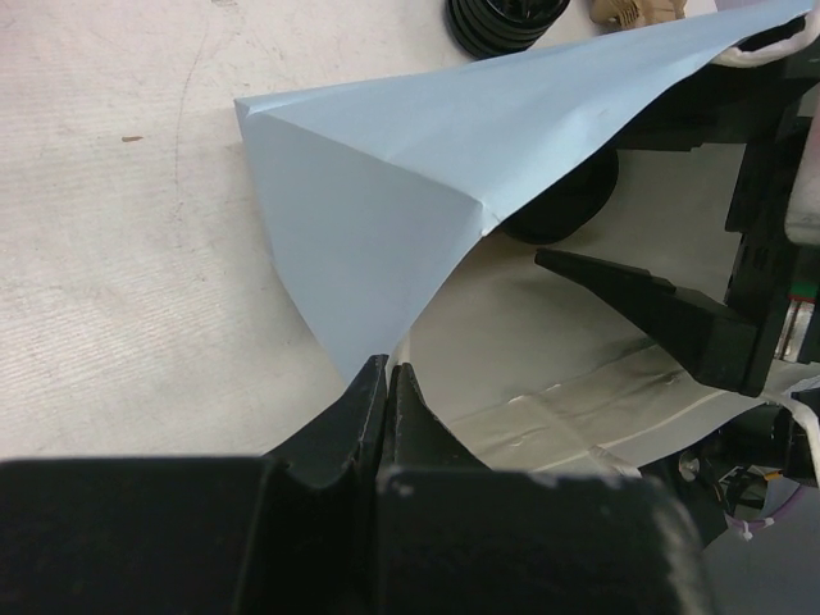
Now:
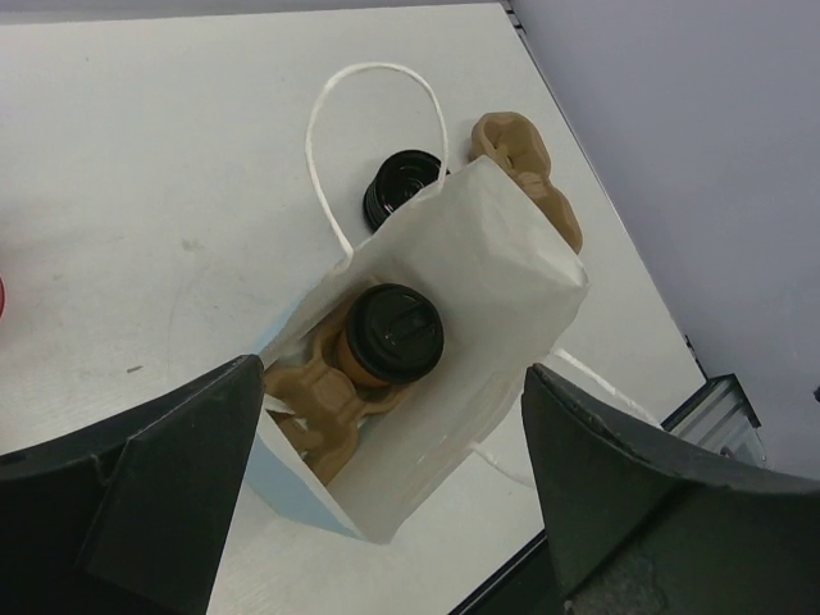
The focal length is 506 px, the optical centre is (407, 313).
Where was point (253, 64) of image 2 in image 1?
out of view
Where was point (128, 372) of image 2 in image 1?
[124, 141]
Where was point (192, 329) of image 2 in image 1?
[213, 105]
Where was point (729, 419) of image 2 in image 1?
out of view
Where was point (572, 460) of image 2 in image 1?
on the gripper
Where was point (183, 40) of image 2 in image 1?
out of view
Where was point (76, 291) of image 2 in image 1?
[60, 19]
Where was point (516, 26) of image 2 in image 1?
out of view
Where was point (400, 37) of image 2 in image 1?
out of view
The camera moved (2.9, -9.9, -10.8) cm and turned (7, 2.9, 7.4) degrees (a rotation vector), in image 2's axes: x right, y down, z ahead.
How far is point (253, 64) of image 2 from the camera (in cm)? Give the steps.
Same point in image 1: out of view, so can't triangulate
Depth: about 58.1 cm
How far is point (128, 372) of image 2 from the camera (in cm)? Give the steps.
Same point in image 1: (124, 141)
Lens distortion: small
Without the rotation = (124, 141) rotated by (-7, -2.9, -7.4) degrees = (82, 242)
Shift in y = 242 - 372 = -130 px
Pixels from centre = 242 - 313 = -71 px
Depth = (focal length * move down - pixels from centre * move ahead) / shift = (506 * (-9.9) - (-71) * (-10.8)) / (-130) = (-5009.4 - 766.8) / (-130) = -5776.2 / (-130) = 44.4 cm
